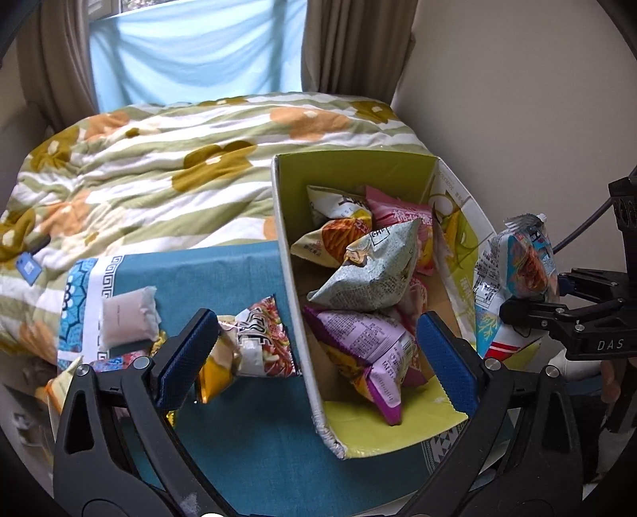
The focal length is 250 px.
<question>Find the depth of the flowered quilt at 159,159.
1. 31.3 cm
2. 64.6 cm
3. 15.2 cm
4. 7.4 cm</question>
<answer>2.</answer>
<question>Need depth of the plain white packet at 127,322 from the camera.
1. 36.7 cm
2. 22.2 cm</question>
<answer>2.</answer>
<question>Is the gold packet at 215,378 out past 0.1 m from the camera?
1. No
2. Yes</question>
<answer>2.</answer>
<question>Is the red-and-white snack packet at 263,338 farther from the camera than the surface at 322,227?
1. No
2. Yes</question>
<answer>1.</answer>
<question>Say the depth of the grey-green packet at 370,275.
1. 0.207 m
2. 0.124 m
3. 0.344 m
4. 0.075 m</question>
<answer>1.</answer>
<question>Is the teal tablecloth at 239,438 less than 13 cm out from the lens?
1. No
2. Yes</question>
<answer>1.</answer>
